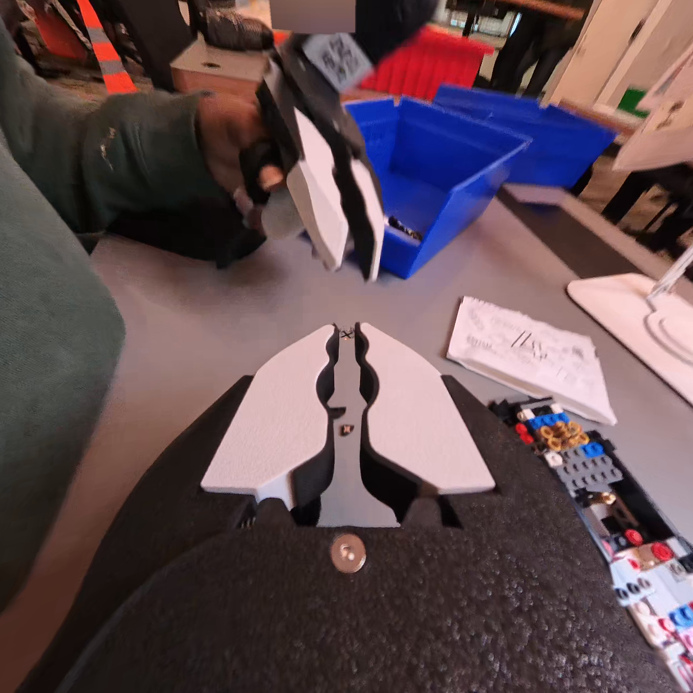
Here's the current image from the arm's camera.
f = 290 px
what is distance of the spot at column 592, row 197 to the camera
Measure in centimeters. Around 274.5 cm.
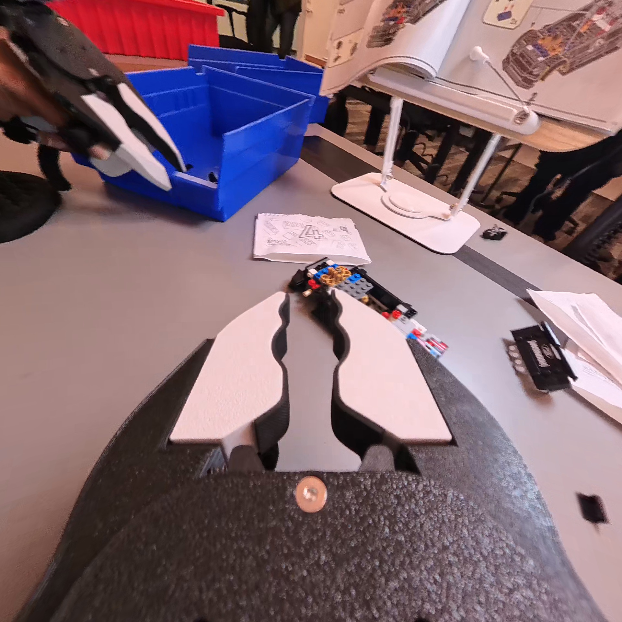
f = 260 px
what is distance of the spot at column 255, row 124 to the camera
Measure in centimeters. Around 29.5 cm.
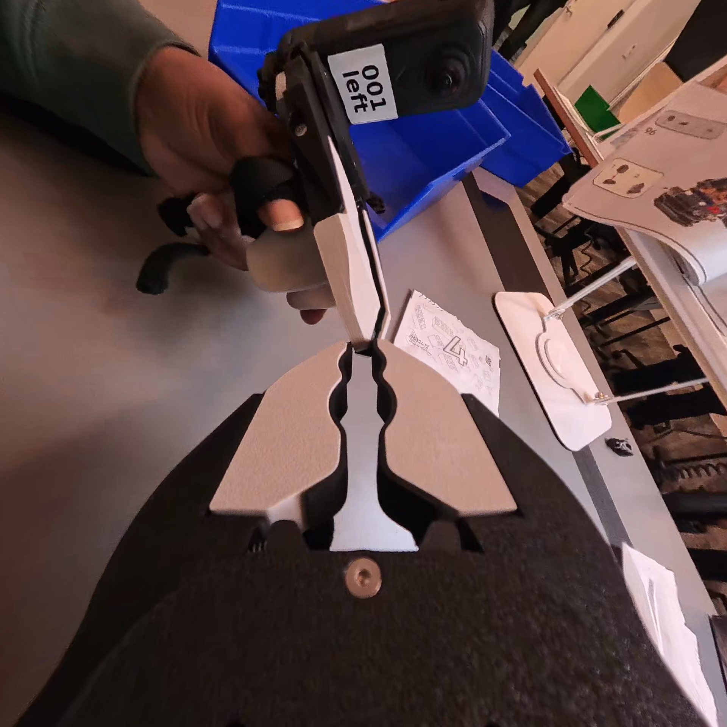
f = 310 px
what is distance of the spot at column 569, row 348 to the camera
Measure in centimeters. Around 46.8 cm.
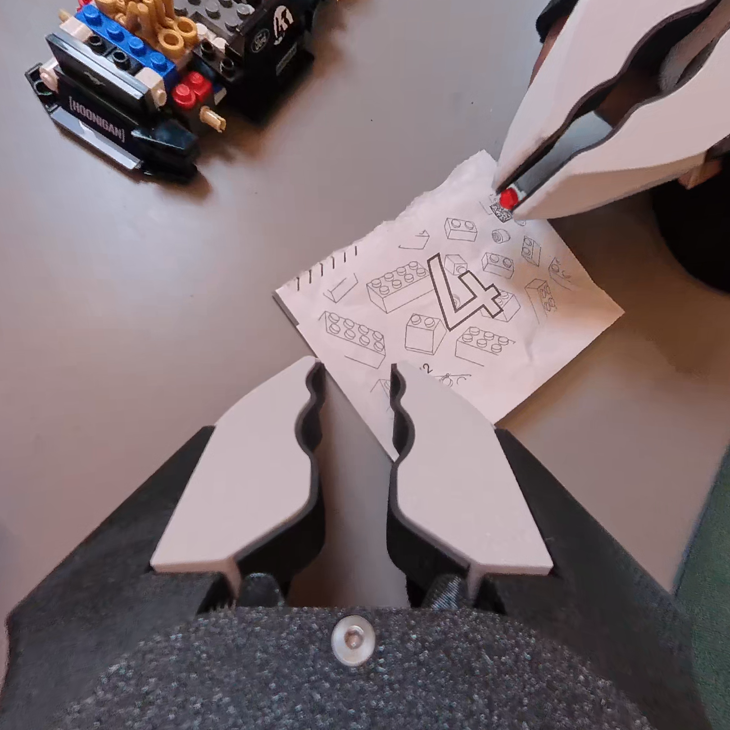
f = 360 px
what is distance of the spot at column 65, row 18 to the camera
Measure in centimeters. Around 14.1 cm.
